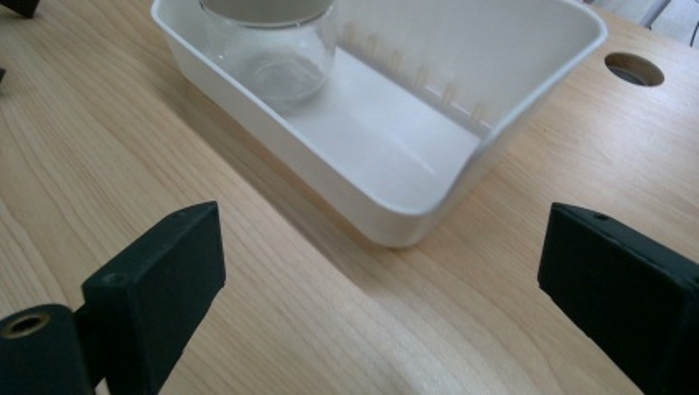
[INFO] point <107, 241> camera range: 187 millimetres
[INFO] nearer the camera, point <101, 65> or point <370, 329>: point <370, 329>
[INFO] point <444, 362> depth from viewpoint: 164 millimetres
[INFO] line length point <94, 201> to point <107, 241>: 29 millimetres
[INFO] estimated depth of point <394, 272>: 188 millimetres
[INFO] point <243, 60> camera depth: 209 millimetres
